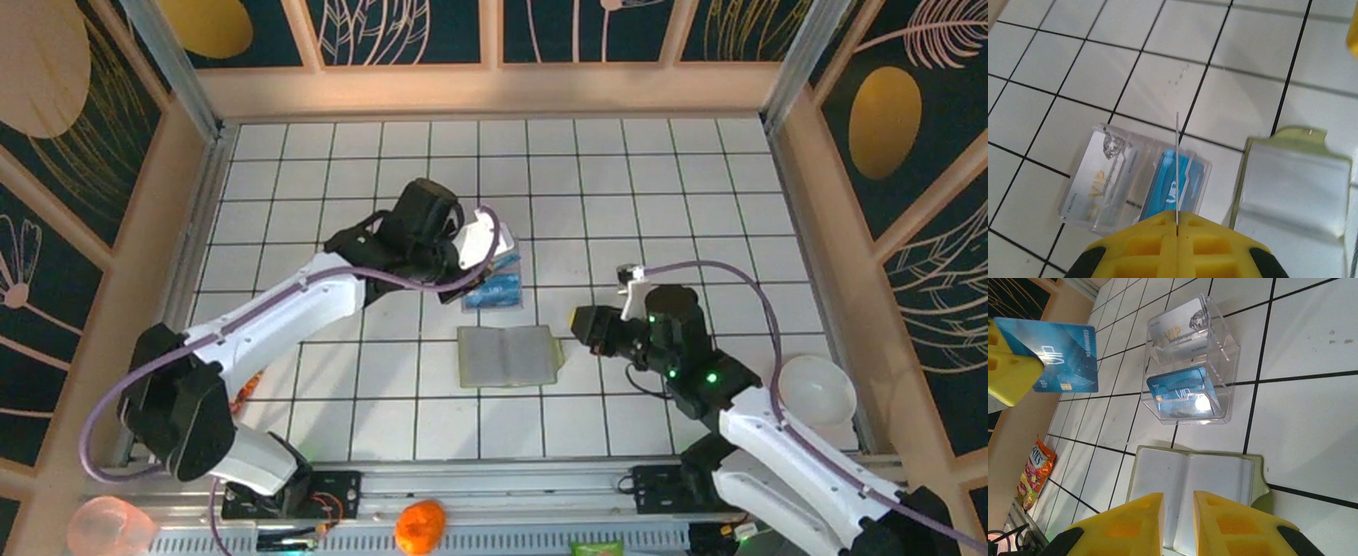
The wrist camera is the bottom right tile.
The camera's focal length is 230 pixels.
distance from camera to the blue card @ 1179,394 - 25.9 cm.
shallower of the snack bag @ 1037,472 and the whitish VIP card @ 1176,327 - The whitish VIP card.
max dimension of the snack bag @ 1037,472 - 14.6 cm.
